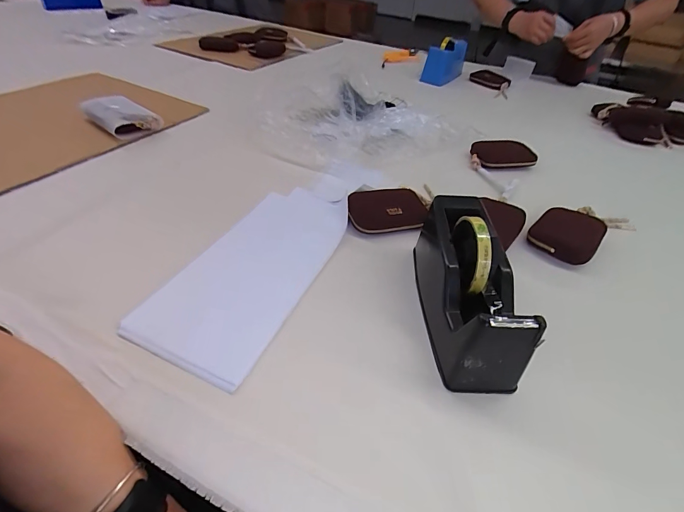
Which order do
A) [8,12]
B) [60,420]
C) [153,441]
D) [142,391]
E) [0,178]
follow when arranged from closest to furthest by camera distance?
1. [60,420]
2. [153,441]
3. [142,391]
4. [0,178]
5. [8,12]

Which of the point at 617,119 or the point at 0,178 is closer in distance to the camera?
the point at 0,178

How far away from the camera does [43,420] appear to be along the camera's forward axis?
252mm

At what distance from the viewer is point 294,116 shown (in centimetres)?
75.7

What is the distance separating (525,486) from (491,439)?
0.038m

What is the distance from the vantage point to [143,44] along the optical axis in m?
0.977

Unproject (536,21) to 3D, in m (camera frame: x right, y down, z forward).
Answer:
(0.558, -0.674, 1.017)

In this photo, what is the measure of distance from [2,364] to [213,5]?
1628 mm

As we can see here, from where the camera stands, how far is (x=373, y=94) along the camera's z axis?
860 millimetres

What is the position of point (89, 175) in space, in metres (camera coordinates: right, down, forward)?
(-0.426, -0.136, 0.596)

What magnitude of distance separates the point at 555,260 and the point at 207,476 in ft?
1.515

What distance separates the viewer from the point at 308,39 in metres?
1.401

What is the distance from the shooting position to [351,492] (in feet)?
0.883

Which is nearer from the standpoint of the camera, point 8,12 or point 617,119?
point 617,119

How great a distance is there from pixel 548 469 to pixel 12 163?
34.94 inches

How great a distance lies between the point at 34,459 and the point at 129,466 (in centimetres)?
6.3

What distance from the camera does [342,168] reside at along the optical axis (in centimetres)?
60.3

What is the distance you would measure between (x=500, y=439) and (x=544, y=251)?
0.885 feet

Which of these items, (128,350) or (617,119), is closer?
(128,350)

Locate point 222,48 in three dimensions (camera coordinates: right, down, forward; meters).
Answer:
(-0.349, -0.605, 1.032)

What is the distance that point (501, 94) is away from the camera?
99.8 cm

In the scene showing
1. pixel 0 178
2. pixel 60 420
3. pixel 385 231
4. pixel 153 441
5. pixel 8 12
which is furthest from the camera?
pixel 8 12

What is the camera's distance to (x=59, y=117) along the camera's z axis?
65.9 cm
